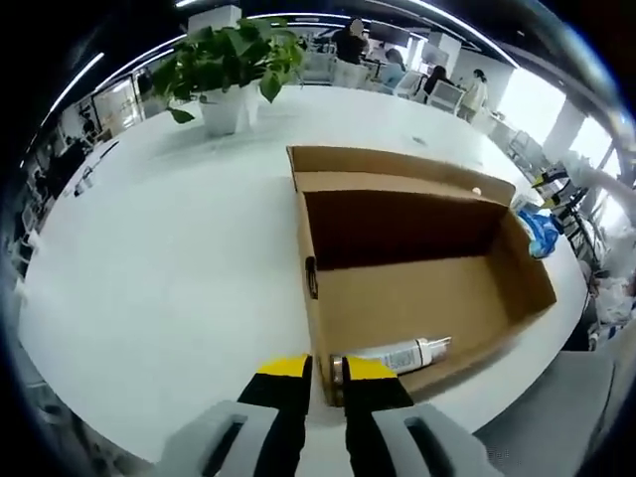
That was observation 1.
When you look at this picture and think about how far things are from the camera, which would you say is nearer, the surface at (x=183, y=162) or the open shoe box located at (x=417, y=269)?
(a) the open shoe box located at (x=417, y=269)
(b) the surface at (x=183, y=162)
a
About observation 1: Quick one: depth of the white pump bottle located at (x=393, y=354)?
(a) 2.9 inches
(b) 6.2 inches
b
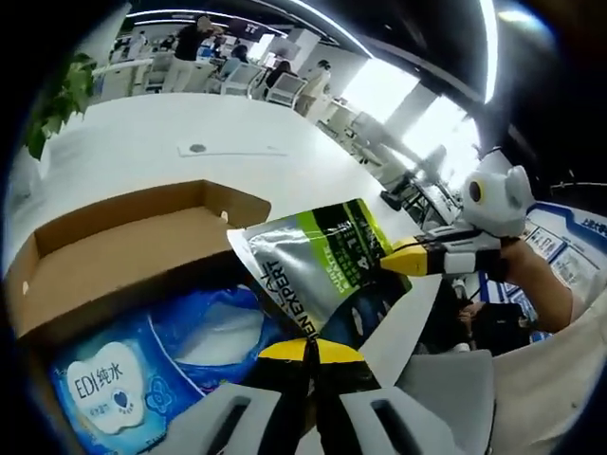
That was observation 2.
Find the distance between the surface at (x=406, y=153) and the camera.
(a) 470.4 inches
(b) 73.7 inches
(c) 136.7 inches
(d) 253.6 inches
c
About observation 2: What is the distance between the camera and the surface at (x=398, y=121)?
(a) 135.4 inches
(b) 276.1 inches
a
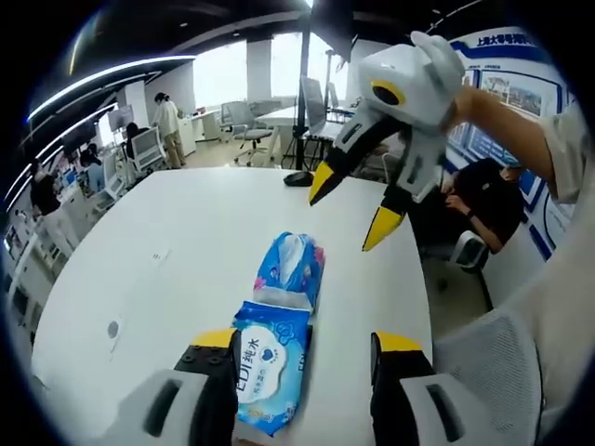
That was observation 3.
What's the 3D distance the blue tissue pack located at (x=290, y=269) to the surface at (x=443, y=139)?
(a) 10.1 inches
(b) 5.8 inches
a
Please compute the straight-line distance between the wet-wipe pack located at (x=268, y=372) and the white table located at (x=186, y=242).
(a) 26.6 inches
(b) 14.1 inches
b
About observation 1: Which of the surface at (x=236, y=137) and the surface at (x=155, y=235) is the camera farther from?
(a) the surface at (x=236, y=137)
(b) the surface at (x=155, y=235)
a
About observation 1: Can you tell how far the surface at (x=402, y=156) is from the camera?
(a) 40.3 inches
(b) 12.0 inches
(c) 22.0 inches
b
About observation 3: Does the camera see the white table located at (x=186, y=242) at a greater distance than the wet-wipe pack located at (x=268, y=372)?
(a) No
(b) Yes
b
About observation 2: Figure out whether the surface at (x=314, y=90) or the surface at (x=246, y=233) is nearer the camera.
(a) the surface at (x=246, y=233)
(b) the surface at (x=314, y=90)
a
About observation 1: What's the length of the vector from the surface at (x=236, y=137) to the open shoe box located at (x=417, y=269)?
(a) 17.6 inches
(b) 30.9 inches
a
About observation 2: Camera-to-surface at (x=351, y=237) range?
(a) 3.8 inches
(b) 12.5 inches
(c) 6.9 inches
c
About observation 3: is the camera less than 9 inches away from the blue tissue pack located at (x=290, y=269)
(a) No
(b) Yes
a
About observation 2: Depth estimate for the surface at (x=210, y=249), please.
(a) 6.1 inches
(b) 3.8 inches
a
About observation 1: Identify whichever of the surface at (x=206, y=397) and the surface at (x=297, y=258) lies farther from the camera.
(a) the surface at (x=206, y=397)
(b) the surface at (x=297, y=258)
b
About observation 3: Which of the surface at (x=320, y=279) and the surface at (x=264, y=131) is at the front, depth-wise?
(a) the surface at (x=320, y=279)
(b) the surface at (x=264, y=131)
a
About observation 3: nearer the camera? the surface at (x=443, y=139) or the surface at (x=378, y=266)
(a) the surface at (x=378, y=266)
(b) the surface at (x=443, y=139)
b
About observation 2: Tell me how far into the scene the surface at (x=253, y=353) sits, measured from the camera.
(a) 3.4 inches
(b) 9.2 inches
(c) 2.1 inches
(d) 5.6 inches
d
